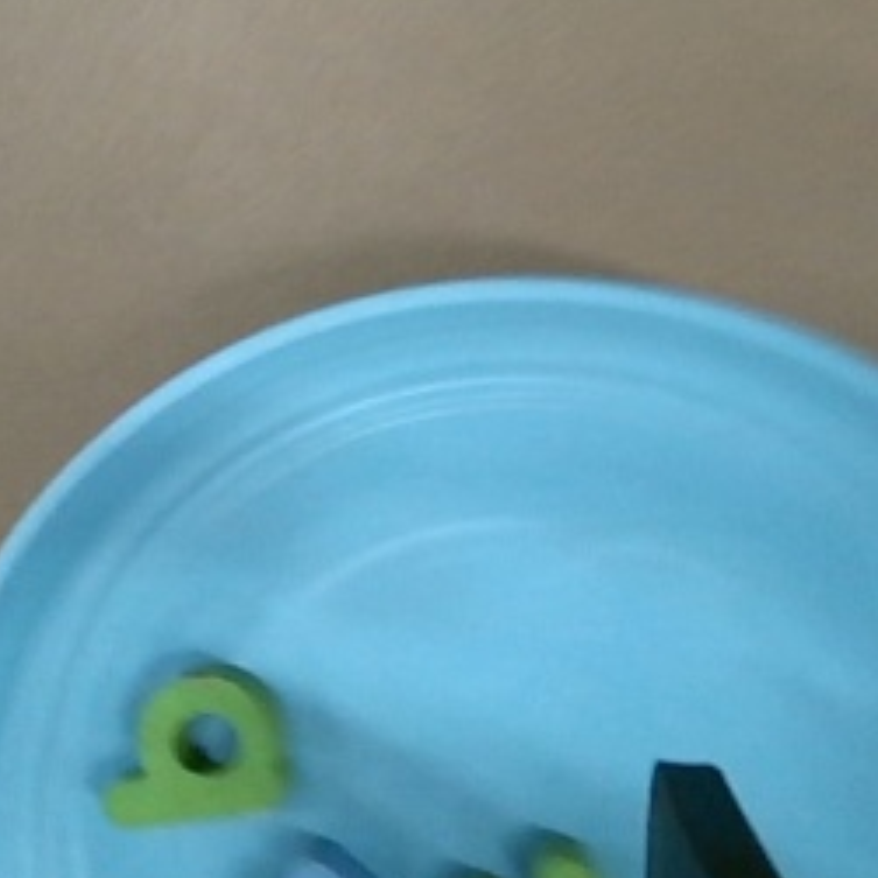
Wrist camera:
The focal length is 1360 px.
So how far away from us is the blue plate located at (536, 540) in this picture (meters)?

I'd say 0.219 meters.

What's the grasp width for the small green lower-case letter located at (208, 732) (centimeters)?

The small green lower-case letter located at (208, 732): about 2.5 centimeters.

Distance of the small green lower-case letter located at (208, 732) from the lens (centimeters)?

About 23.2 centimeters.

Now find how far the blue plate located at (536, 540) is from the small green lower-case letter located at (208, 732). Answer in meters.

~0.066 meters

